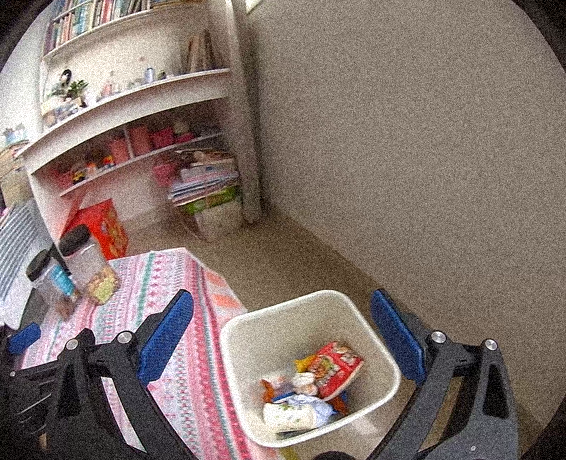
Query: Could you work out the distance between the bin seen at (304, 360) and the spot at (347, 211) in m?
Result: ~0.422 m.
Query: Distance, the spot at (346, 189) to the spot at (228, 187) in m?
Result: ~0.543 m.
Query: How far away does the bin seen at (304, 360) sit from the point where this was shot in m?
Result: ~0.392 m.
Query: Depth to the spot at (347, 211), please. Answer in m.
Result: ~0.616 m.
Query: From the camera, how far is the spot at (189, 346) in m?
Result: ~0.291 m.
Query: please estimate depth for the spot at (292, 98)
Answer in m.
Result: ~0.646 m.
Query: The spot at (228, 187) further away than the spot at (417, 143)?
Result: Yep.
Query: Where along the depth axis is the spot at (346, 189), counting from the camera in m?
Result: ~0.595 m.
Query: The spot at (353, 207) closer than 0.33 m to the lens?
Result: Nope.
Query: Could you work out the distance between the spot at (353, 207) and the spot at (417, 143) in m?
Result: ~0.273 m.
